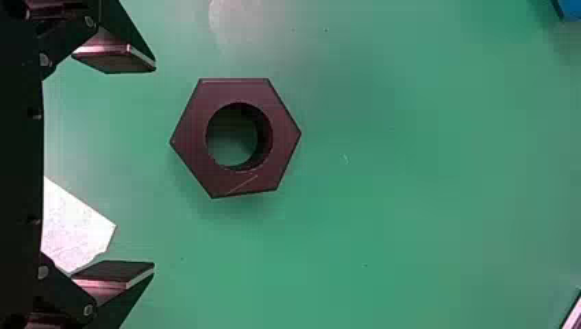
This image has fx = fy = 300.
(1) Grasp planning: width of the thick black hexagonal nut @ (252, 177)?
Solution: The physical width of the thick black hexagonal nut @ (252, 177) comes out to 84 mm.
